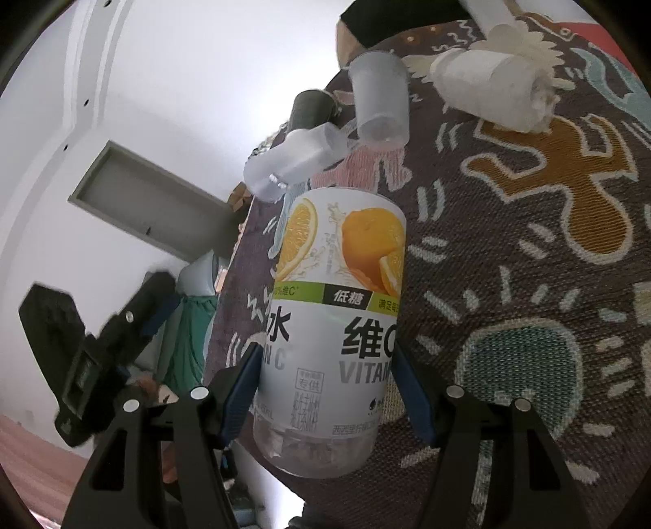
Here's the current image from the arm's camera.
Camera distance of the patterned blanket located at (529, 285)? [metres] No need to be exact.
~0.11 m.

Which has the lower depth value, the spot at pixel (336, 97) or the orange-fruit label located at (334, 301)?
The orange-fruit label located at (334, 301).

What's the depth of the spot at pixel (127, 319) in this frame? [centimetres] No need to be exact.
~11 cm.

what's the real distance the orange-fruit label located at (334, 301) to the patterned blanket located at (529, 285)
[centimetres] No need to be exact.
~12 cm.

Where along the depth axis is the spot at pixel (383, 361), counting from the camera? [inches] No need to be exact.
~4 in.

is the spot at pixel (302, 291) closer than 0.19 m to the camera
Yes.

